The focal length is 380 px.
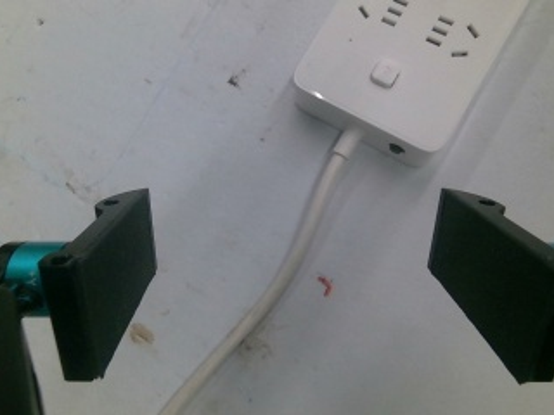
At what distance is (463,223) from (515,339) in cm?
3.0

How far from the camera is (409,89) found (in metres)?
0.193

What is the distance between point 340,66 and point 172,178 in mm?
118

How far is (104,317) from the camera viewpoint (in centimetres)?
7.8

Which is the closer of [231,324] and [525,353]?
[525,353]

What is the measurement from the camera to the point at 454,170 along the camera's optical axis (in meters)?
0.213

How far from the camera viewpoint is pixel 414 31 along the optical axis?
7.78 inches

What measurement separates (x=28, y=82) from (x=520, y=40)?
1.037 ft

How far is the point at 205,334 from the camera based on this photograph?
0.705ft

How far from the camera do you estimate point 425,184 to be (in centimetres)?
21.3

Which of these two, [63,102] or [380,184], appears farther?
[63,102]

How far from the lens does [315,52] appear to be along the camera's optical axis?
0.661 ft

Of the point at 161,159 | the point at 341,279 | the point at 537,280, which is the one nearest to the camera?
the point at 537,280

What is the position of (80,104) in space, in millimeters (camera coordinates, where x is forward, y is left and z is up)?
(247, 133, 70)

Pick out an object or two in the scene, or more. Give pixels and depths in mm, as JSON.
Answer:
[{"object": "switch button", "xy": [385, 73], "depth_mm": 194}]

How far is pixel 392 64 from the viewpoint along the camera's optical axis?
19.5cm

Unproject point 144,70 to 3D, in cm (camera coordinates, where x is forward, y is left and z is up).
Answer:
(24.5, 8.8, 9.2)

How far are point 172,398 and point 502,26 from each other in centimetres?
26.6
